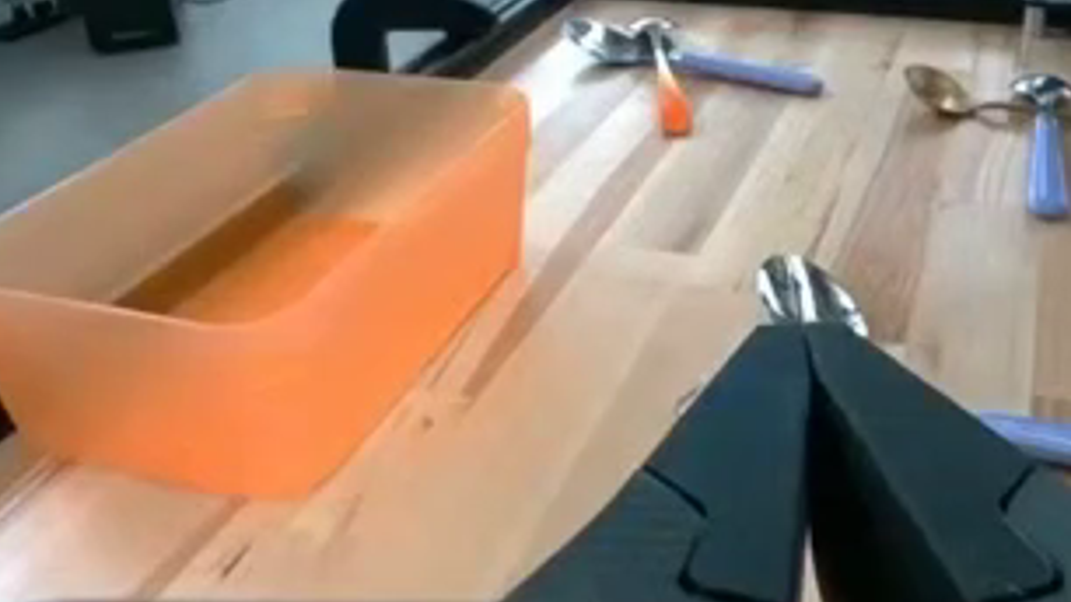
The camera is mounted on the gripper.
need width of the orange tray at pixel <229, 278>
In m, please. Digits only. 0.192
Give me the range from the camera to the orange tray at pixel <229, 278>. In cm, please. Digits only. 45.0
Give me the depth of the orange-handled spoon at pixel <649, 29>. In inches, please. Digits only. 27.2
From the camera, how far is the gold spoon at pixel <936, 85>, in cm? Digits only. 60.1
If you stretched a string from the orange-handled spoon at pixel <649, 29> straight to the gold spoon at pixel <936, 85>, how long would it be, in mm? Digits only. 185
